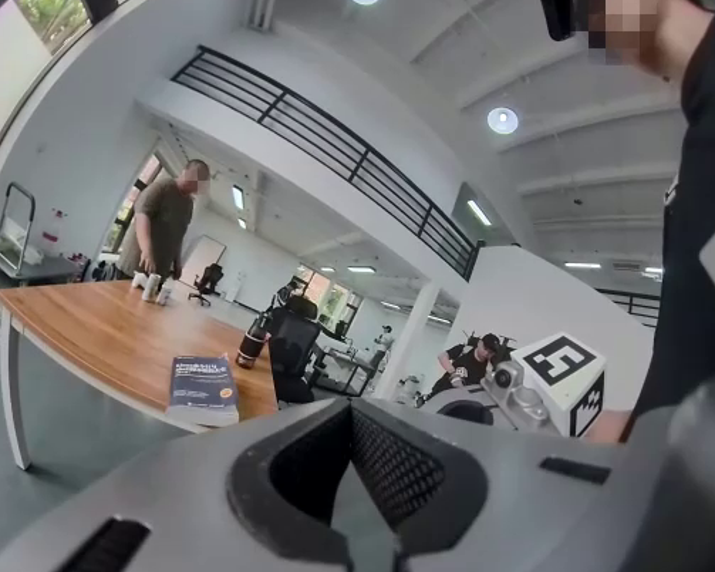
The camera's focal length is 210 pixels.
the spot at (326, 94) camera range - 2757 millimeters
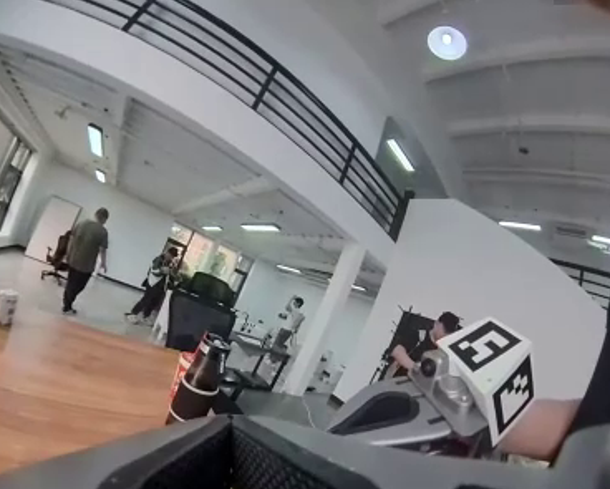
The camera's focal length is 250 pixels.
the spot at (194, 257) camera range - 5078 millimeters
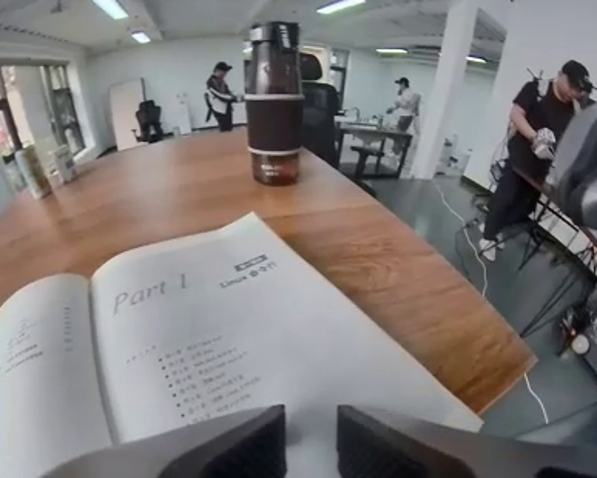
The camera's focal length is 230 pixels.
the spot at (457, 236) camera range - 1924 millimeters
